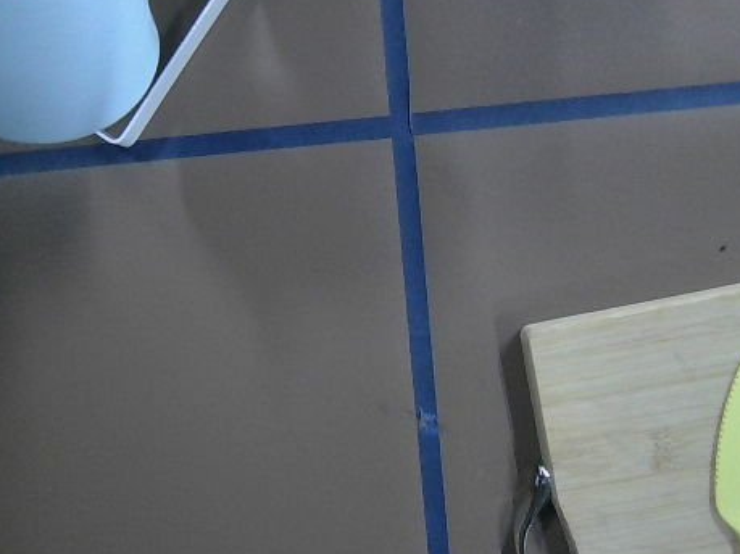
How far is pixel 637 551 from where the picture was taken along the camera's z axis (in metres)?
0.329

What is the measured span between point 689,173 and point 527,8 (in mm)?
102

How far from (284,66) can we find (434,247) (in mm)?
105

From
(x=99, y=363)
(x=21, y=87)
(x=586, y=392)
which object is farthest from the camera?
(x=99, y=363)

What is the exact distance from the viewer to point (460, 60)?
0.339 m

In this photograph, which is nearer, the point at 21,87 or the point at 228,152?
the point at 21,87

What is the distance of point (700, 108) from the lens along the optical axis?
33.4 centimetres

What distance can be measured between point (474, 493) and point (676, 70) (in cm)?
21.0

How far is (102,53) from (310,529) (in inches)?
8.87

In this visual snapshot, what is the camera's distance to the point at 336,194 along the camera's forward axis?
343 millimetres

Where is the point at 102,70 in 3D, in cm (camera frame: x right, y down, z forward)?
(-8.3, -6.4, 23.7)

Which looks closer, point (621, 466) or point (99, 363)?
point (621, 466)

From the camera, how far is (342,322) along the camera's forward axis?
344 millimetres

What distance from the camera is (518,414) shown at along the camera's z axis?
1.119 feet

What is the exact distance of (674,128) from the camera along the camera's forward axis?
33.5cm

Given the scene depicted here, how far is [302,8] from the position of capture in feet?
1.120

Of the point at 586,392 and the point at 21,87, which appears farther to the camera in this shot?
the point at 586,392

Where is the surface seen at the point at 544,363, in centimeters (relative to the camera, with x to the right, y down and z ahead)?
(7.7, 3.8, 32.9)

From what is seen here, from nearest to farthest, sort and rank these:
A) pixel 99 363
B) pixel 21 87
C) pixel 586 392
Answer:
1. pixel 21 87
2. pixel 586 392
3. pixel 99 363

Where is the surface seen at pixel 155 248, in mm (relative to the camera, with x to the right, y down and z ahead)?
(-99, -13, 347)

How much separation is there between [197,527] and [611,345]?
209mm

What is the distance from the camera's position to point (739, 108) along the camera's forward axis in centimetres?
33.3

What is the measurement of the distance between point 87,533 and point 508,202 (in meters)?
0.252
